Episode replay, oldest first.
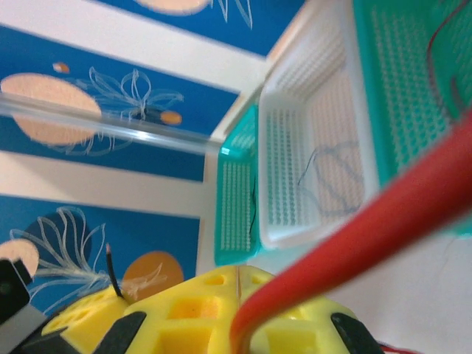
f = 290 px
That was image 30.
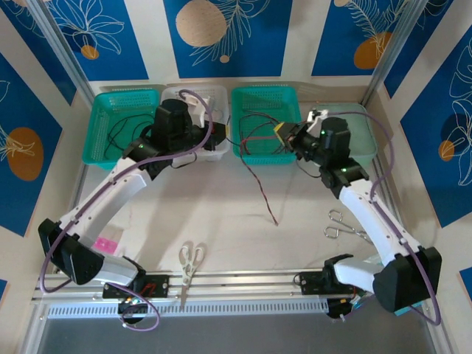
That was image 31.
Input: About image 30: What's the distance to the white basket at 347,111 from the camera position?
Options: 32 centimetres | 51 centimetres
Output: 51 centimetres
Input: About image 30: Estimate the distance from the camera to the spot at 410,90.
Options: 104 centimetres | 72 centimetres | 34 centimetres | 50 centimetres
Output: 34 centimetres
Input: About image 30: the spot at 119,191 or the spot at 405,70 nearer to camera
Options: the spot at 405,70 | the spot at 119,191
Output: the spot at 405,70
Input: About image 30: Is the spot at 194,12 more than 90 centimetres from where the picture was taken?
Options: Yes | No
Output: No
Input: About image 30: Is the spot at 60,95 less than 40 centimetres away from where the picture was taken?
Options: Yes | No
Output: No
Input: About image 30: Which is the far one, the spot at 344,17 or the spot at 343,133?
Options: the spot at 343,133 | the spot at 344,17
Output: the spot at 343,133
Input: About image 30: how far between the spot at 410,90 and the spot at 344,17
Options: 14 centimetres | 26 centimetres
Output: 14 centimetres
